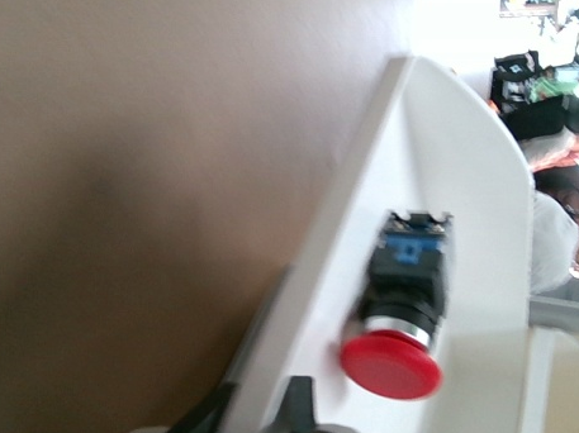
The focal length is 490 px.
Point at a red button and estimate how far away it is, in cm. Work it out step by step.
Location: (387, 362)
Edge pixels: (341, 364), (436, 364)
Size in pixels = 436 - 341 = 95 px
Physical size ≈ 3.5 cm
Distance from the camera = focal length × physical size / size in pixels = 490 × 3.5 / 95 = 18.1 cm
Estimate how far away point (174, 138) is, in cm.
29.7
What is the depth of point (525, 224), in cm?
29.7
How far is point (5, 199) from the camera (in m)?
0.210
